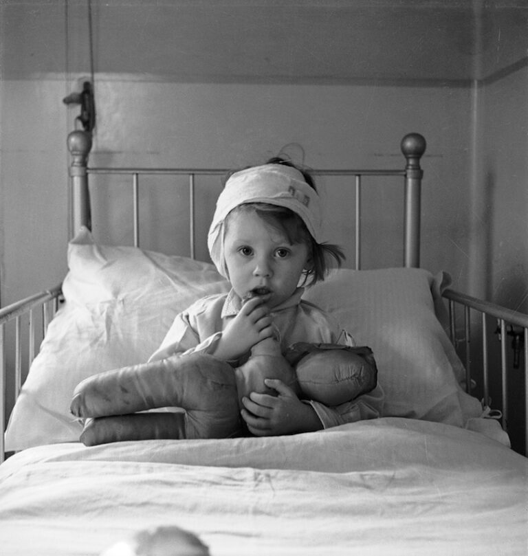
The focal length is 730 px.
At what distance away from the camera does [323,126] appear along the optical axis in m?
1.92

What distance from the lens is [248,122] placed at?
1.90 meters

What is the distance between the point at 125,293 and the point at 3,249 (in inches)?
20.5

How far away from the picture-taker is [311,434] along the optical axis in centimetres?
98

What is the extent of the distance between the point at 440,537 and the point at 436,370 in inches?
25.7

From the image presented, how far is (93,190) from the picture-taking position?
194 centimetres

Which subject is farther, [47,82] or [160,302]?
[47,82]

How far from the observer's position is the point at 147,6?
6.26ft

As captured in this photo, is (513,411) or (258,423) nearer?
(258,423)

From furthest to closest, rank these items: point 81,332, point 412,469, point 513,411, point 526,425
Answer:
point 513,411, point 81,332, point 526,425, point 412,469

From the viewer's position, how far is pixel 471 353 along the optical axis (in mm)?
1926

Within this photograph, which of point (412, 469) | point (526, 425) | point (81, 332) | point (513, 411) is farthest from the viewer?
point (513, 411)

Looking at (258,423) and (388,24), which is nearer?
(258,423)

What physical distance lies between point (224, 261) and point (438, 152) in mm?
953

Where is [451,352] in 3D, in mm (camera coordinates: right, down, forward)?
(381, 152, 1482)

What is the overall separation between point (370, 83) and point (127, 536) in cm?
148

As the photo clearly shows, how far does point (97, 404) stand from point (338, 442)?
324mm

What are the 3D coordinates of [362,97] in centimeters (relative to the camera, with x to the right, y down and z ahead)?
(26, -48, 192)

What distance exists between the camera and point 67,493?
0.80m

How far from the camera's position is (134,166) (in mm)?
1929

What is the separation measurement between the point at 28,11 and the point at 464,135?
1.14 m

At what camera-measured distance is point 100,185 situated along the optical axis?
193cm

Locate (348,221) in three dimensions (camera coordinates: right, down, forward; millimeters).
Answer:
(231, -153, 1980)
